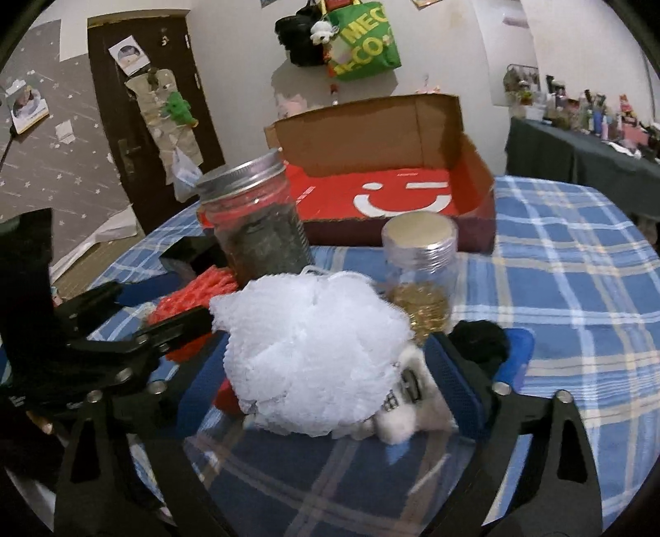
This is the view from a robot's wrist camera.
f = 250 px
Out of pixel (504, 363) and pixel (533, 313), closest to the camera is pixel (504, 363).
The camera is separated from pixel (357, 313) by 4.0 inches.
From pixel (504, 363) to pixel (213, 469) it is 7.1 inches.
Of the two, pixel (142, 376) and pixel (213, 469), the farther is pixel (213, 469).
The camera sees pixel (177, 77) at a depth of 44.0 inches.
